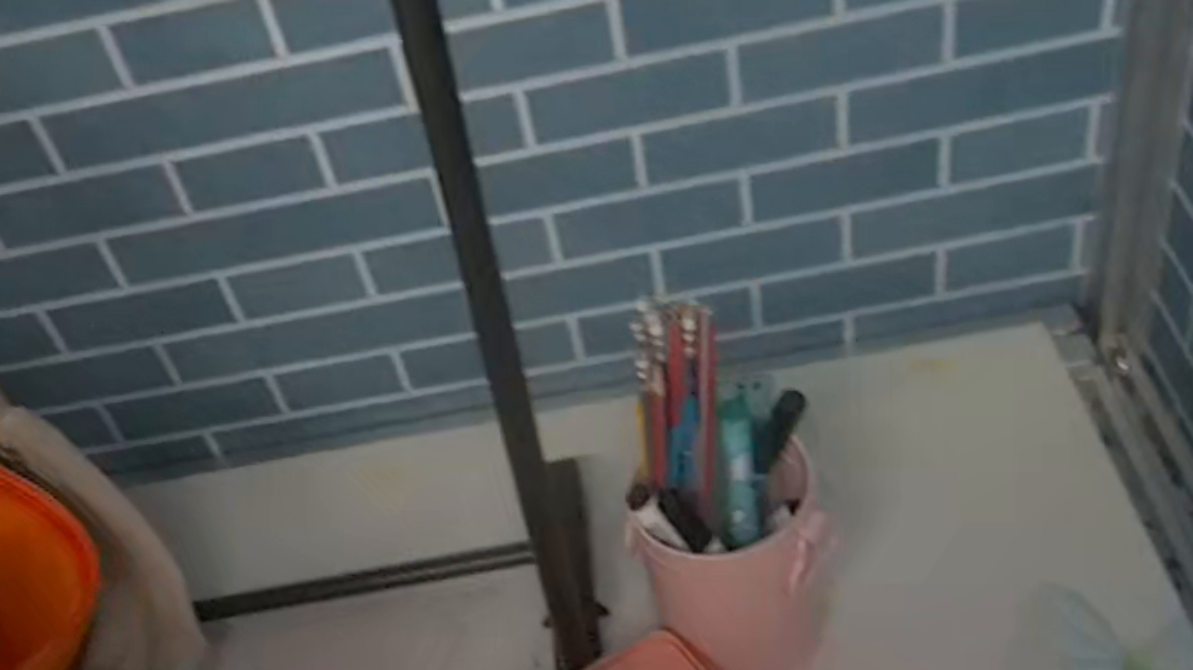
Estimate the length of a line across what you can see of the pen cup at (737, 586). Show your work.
Physical size: about 9.2 cm
Opposite edges: (665, 624), (829, 539)
Size in the image = sqrt((829 - 665)^2 + (624 - 539)^2) = 185 px
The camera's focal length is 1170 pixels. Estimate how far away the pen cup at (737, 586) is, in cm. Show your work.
Depth = focal length * physical size / size in the image = 1170 * 9.2 / 185 = 58.2 cm
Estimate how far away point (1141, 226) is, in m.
0.740
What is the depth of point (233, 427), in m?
0.858
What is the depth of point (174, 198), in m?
0.737
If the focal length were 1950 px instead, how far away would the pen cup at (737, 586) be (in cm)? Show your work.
Depth = focal length * physical size / size in the image = 1950 * 9.2 / 185 = 97.0 cm
